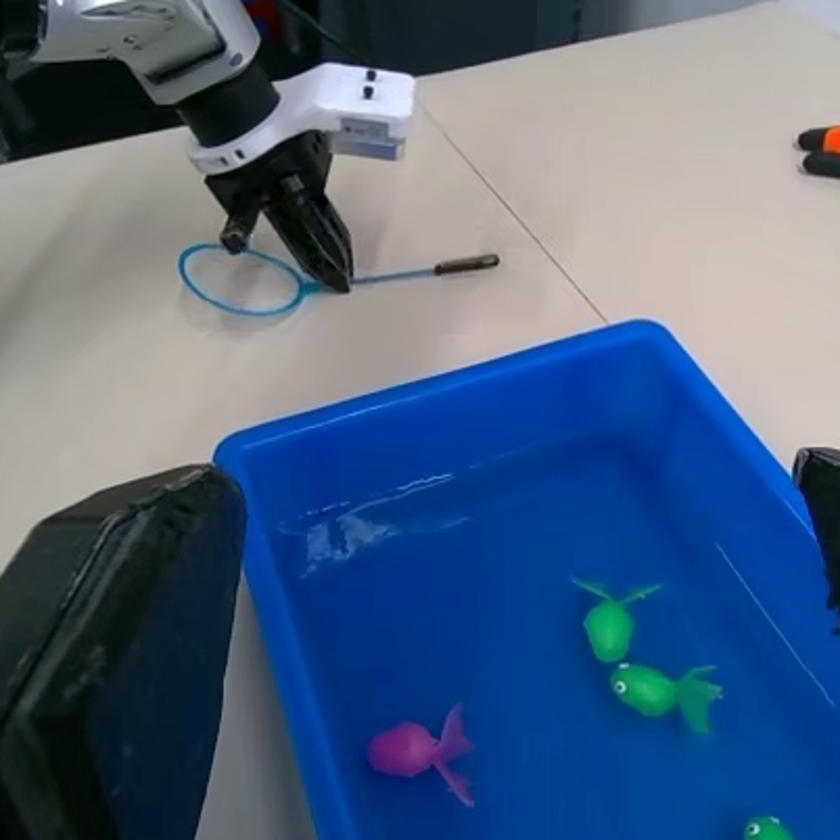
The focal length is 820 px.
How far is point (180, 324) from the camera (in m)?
0.44
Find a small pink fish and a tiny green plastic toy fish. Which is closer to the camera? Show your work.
Small pink fish: at (402, 749), depth ≈ 26.6 cm
Tiny green plastic toy fish: at (607, 621), depth ≈ 29.8 cm
Comparison: 26.6 < 29.8
Answer: small pink fish
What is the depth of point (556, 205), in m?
0.52
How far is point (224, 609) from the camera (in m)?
0.09
